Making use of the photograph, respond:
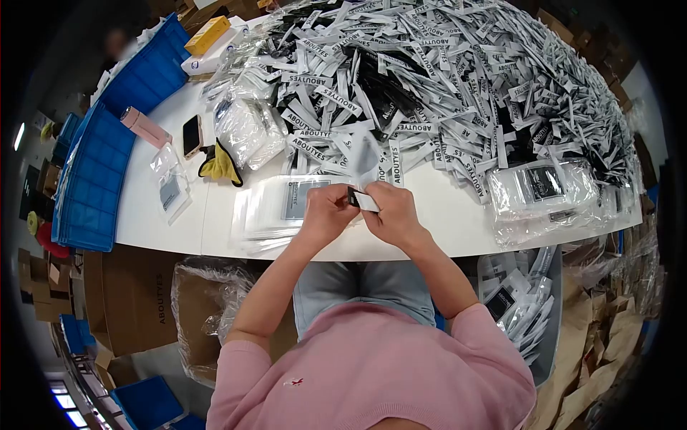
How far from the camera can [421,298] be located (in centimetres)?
51.3

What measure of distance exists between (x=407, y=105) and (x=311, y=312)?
1.873 ft

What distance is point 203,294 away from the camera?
718mm

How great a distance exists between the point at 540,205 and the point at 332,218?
47.0 cm

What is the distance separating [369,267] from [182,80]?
1132 millimetres

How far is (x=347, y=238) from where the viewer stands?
0.452 meters

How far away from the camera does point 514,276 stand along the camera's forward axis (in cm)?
51.5

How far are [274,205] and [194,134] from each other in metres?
0.506

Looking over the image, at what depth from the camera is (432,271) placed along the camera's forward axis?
12.34 inches

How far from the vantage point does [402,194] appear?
0.290 meters

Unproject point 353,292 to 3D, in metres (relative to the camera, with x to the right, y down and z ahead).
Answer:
(0.038, 0.216, 0.578)

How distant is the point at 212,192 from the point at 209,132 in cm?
24.0

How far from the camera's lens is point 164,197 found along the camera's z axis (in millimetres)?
514

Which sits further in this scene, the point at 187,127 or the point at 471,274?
the point at 187,127

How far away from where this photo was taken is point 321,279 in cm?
56.6

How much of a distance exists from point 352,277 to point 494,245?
1.281ft

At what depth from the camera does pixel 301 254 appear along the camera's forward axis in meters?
0.312

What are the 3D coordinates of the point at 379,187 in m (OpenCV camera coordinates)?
(0.055, -0.037, 0.302)

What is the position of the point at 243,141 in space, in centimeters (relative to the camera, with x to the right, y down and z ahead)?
(-22.8, -17.1, 46.2)
